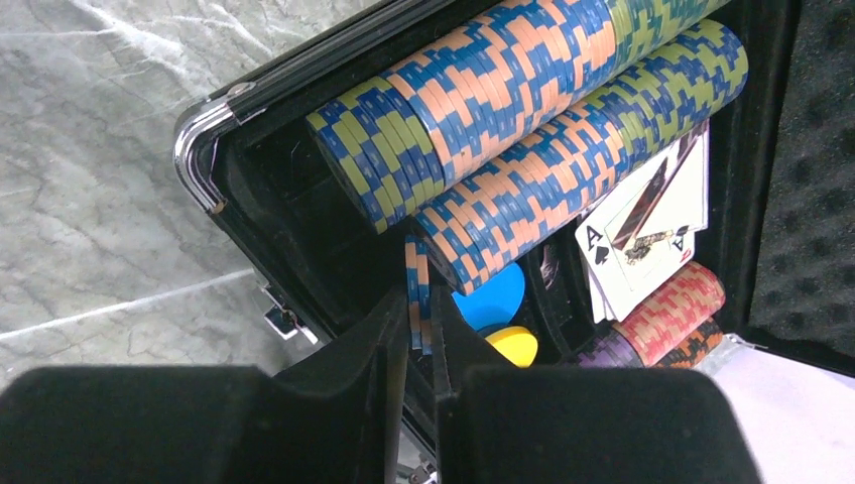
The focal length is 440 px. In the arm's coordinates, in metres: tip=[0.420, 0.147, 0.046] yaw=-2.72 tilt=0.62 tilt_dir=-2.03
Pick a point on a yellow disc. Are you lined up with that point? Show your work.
Yellow disc: at (511, 340)
Spot straight below the gripper: (395, 269)
Gap right in the picture ≈ 0.056 m
Gap up in the picture ≈ -0.055 m
Picture right, in the arm's axes = (cos(yaw), sin(yaw)) = (cos(-2.72), sin(-2.72)) = (-0.912, -0.409)
Picture up, in the arm's axes = (-sin(yaw), cos(yaw)) = (0.409, -0.912)
Move = gap right × picture right + gap up × picture up = 0.056 × (-0.912, -0.409) + (-0.055) × (0.409, -0.912) = (-0.074, 0.027) m
New position = tip + move = (0.420, 0.147) + (-0.074, 0.027) = (0.346, 0.174) m
Distance to move = √((-0.074)² + 0.027²) = 0.079 m
Lined up (within 0.02 m)? 0.079 ≥ 0.02, so no
